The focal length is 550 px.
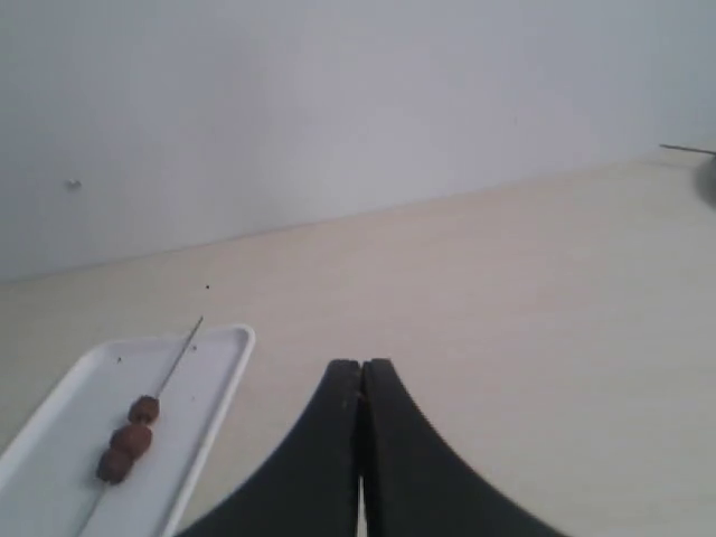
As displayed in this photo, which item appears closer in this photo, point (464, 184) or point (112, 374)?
point (112, 374)

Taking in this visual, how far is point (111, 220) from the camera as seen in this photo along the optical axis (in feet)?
2.51

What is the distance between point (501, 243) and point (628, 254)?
120mm

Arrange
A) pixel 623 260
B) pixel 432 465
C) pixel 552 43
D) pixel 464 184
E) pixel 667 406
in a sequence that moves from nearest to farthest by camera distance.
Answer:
1. pixel 432 465
2. pixel 667 406
3. pixel 623 260
4. pixel 552 43
5. pixel 464 184

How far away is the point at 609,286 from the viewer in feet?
1.55

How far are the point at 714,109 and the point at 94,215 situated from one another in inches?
30.71

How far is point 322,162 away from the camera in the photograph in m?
0.69

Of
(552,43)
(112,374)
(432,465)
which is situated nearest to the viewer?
(432,465)

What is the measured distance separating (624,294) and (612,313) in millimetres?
27

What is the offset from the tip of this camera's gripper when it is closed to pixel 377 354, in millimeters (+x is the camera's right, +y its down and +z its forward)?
(17, 58, 351)

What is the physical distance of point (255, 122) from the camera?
66.6cm

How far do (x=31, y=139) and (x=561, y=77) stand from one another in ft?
2.11

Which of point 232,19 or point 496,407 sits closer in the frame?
point 496,407

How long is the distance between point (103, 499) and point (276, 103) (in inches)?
17.29

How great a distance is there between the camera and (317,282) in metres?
0.61

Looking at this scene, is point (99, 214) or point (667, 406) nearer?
point (667, 406)

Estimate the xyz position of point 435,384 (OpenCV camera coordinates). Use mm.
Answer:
(61, 105, 421)

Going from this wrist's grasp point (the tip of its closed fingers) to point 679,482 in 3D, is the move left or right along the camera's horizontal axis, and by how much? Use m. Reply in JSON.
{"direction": "right", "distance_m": 0.182}

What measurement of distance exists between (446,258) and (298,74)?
10.57 inches

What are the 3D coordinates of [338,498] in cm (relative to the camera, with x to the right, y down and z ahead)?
(-0.2, 3.1, 6.8)

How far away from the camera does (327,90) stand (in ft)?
2.09

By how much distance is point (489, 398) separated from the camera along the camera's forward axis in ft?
1.30

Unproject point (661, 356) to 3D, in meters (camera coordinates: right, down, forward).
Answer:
(0.217, 0.078, 0.395)

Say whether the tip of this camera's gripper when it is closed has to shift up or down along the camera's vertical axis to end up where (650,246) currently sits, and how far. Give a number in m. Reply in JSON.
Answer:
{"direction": "up", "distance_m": 0.033}

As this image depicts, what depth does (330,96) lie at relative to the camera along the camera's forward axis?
0.64 meters

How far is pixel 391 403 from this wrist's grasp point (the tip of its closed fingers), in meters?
0.03

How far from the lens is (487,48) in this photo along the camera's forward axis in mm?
599
